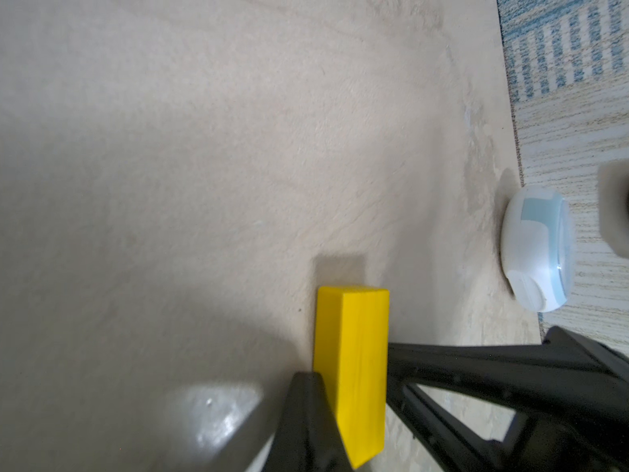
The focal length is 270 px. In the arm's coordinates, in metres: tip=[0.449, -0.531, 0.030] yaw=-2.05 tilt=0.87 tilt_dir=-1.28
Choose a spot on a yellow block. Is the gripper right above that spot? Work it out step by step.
Yellow block: at (351, 308)
Spot straight below the gripper: (311, 386)
Gap right in the picture: about 0.008 m
Gap up in the picture: about 0.027 m
Picture right, in the arm's axes = (cos(yaw), sin(yaw)) = (cos(-2.05), sin(-2.05)) = (-0.461, -0.887)
Picture up, in the arm's axes = (-sin(yaw), cos(yaw)) = (0.887, -0.461)
Move = gap right * picture right + gap up * picture up = 0.008 * (-0.461, -0.887) + 0.027 * (0.887, -0.461) = (0.020, -0.020) m
New position = tip + move = (0.449, -0.531) + (0.020, -0.020) = (0.469, -0.551) m
Distance to move = sqrt(0.020^2 + (-0.020)^2) = 0.028 m
Lined up (within 0.02 m)? 0.028 >= 0.02, so no
